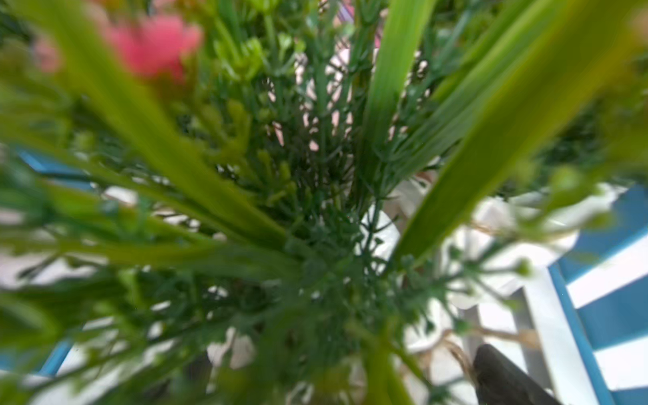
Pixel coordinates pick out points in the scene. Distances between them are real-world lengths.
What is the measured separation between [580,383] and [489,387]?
9.9cm

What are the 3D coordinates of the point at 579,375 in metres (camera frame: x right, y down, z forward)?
(0.133, 0.084, 0.132)

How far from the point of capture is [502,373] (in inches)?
2.93

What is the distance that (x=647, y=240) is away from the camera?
0.387 ft

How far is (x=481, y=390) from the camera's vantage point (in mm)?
84

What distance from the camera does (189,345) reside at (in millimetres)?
80

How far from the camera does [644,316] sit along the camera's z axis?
4.51 inches

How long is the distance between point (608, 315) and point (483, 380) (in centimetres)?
10.6

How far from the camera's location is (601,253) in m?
0.137

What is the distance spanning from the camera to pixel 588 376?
0.132 metres

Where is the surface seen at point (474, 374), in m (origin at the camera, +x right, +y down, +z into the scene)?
(0.052, 0.055, 0.089)

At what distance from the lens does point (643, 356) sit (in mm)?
116

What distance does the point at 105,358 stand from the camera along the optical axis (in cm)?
6.4

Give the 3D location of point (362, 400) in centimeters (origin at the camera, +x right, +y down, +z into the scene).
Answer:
(1.1, 5.1, 7.3)

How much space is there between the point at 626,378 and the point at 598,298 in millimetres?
35
